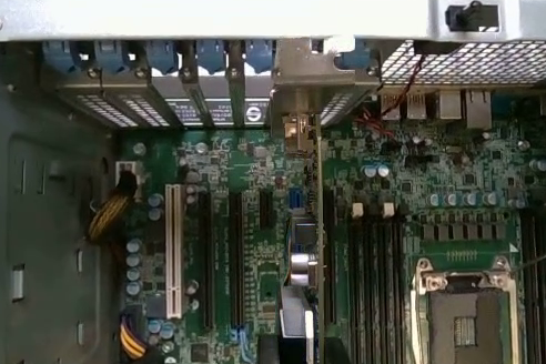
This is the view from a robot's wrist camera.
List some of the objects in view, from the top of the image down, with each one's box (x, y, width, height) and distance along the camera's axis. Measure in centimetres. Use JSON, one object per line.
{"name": "blue plastic clip", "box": [196, 39, 29, 35], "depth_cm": 17.7}
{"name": "blue plastic clip", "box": [245, 40, 29, 34], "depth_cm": 17.9}
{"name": "blue plastic clip", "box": [144, 40, 35, 35], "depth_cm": 17.8}
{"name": "blue plastic clip", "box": [94, 40, 41, 34], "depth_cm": 17.7}
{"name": "blue plastic clip", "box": [336, 40, 35, 30], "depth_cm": 18.2}
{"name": "blue plastic clip", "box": [42, 41, 40, 33], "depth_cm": 17.5}
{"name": "white PCI slot", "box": [165, 184, 18, 134], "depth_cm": 28.5}
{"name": "black memory slot", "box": [323, 190, 14, 134], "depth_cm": 29.8}
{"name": "black memory slot", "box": [259, 190, 16, 40], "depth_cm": 29.2}
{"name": "black memory slot", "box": [228, 192, 17, 135], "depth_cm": 29.3}
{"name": "black memory slot", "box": [198, 192, 17, 138], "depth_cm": 29.0}

